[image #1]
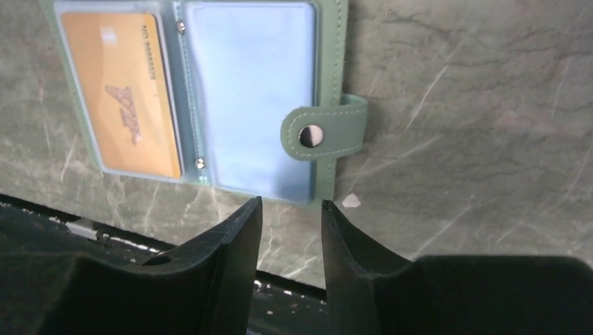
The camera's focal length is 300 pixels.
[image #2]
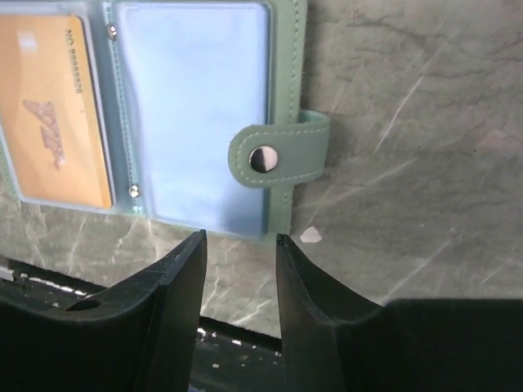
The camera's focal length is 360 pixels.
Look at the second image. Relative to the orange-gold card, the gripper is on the right.
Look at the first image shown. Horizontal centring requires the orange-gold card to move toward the right.
